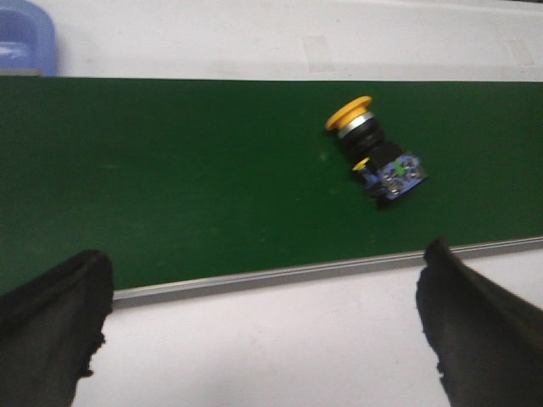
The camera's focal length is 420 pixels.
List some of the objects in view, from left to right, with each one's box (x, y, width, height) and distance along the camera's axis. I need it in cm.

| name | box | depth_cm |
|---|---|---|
| green board | [0, 78, 543, 214] | 28.6 |
| blue plastic bin | [0, 0, 57, 75] | 35.8 |

